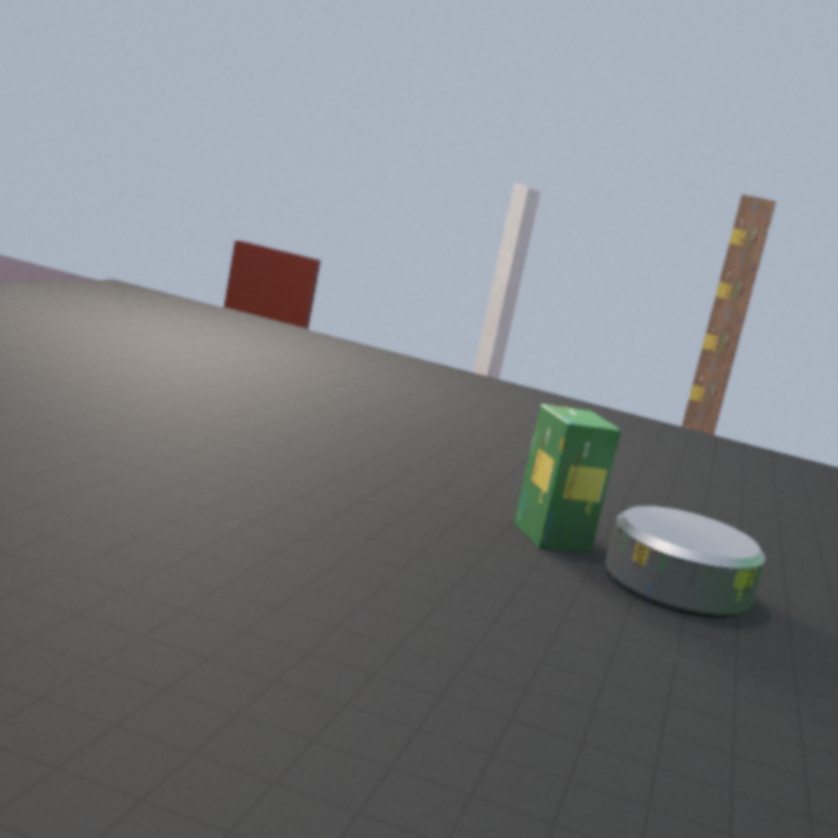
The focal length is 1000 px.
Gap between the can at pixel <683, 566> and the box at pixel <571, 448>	1.3 centimetres
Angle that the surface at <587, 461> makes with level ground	90°
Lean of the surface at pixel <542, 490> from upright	1°
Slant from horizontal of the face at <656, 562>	90°
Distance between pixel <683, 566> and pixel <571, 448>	9.6 centimetres
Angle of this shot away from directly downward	77°
